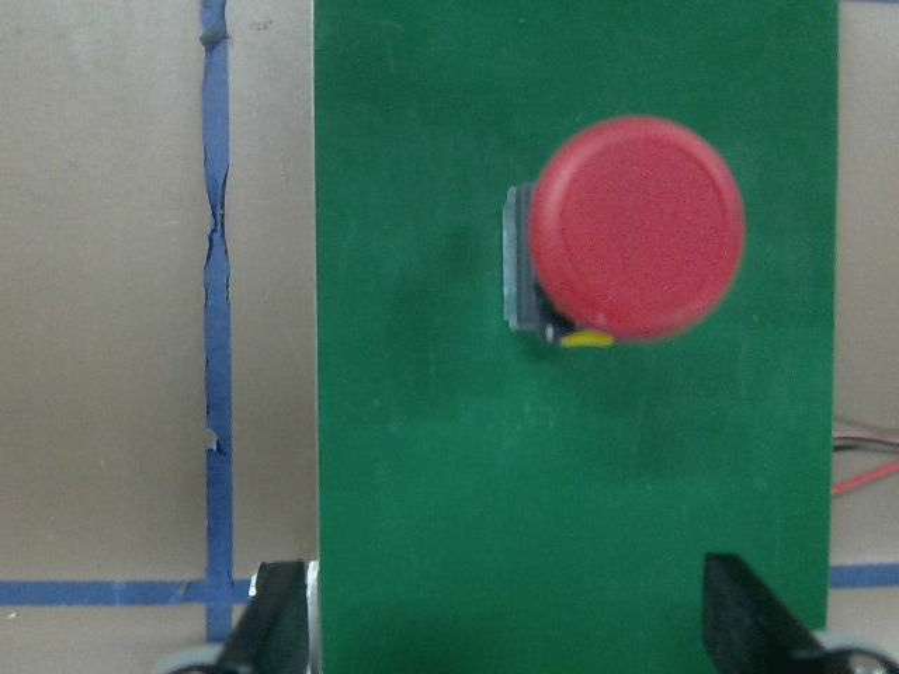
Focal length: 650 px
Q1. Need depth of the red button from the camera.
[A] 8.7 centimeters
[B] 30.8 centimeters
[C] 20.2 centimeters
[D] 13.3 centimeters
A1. [D]

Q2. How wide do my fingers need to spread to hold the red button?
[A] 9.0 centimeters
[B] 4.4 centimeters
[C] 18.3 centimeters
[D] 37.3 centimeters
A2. [B]

